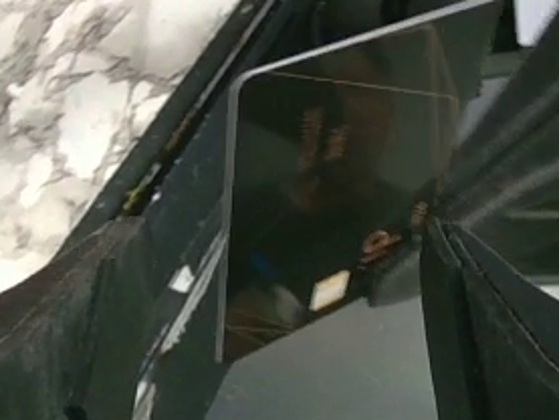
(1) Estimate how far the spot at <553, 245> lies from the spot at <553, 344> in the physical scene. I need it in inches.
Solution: 5.3 in
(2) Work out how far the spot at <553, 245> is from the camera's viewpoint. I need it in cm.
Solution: Close to 21.2 cm.
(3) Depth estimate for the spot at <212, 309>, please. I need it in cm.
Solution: About 49.5 cm from the camera.
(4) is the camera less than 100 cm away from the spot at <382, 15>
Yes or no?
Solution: yes
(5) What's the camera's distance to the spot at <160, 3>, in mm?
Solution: 447 mm, roughly.
